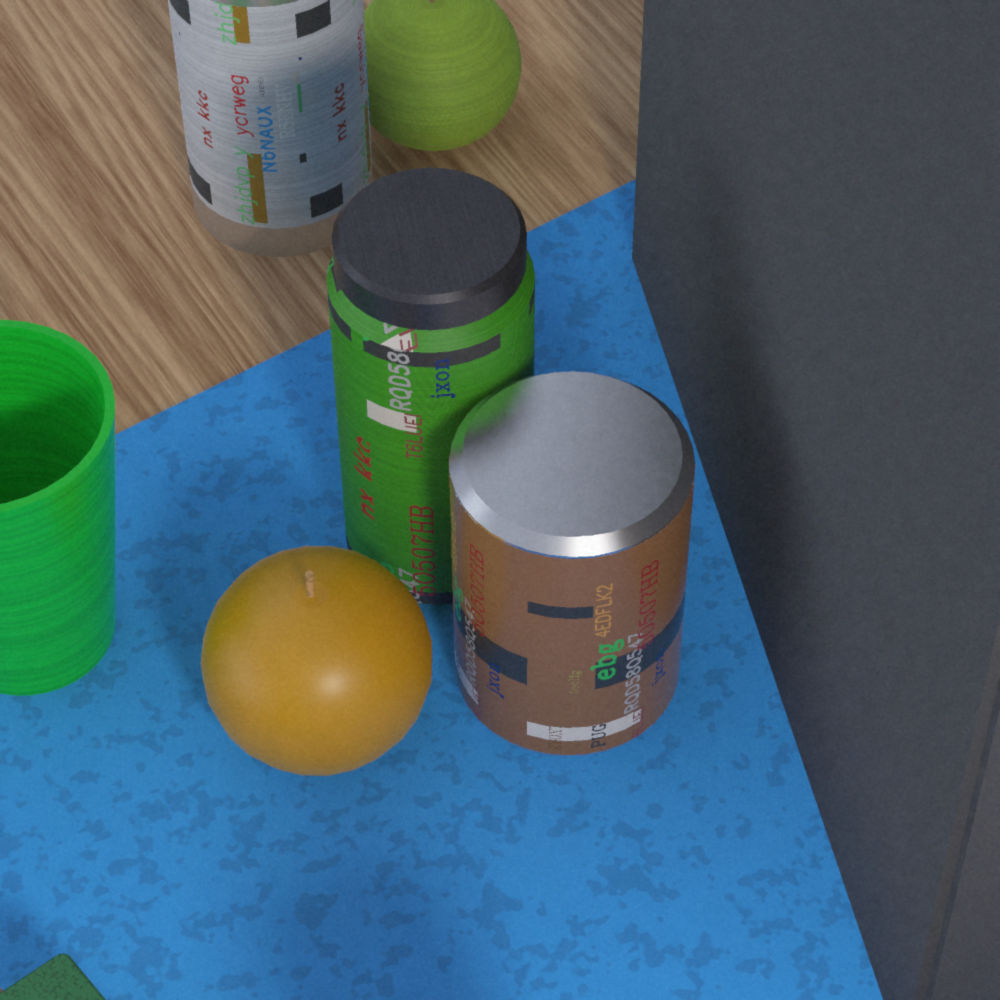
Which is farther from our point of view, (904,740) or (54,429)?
(54,429)

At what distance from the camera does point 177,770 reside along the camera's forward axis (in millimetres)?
860

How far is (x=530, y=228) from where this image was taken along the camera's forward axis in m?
1.023

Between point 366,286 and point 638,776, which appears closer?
point 366,286

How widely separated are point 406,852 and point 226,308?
0.822ft

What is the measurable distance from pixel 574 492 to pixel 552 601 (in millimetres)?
34

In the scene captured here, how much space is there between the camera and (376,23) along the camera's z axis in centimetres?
101.4

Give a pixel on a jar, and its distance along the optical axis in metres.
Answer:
(421, 352), 0.802 metres

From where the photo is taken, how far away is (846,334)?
2.385ft

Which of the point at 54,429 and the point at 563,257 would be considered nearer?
the point at 54,429

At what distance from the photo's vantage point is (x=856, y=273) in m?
0.707

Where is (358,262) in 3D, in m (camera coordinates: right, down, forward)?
(-0.042, -0.071, 0.799)

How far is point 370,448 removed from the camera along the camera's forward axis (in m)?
0.846

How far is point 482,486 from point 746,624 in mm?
144

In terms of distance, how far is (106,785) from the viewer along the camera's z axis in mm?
857

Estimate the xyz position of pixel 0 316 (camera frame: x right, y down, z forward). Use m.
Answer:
(-0.186, -0.068, 0.994)

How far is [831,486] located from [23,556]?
0.804 feet

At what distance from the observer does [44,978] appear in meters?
0.767
